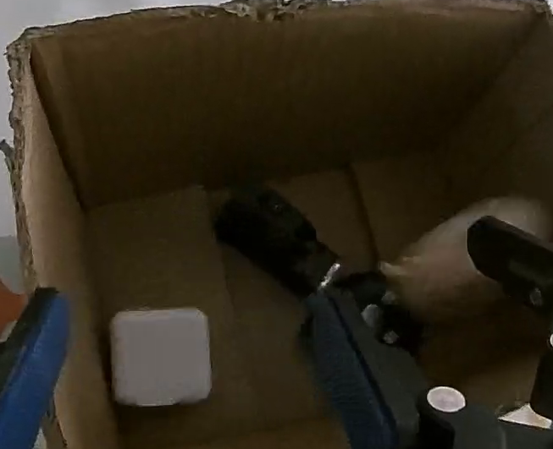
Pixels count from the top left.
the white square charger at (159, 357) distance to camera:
22.5 cm.
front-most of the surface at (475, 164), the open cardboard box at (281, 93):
The open cardboard box at (281, 93).
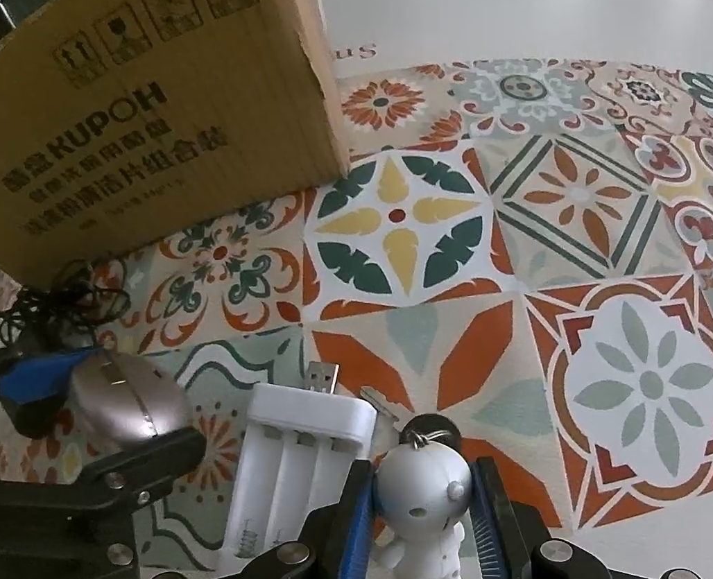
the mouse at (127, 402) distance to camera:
13.8 cm.
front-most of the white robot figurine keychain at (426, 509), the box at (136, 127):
The white robot figurine keychain.
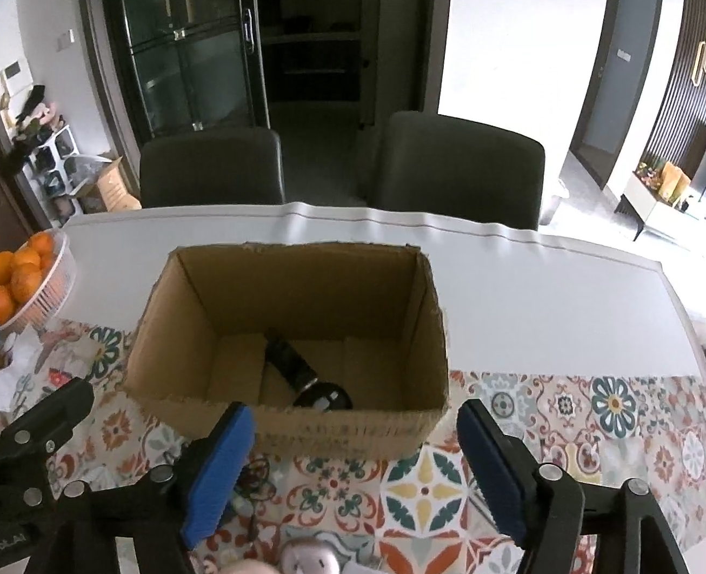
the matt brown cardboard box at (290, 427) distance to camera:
21.1 cm.
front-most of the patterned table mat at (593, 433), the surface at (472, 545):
The surface at (472, 545).
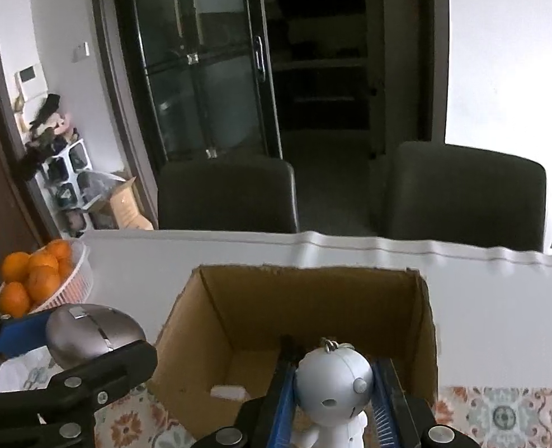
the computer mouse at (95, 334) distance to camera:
12.9 cm.
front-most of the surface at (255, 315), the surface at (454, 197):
The surface at (255, 315).
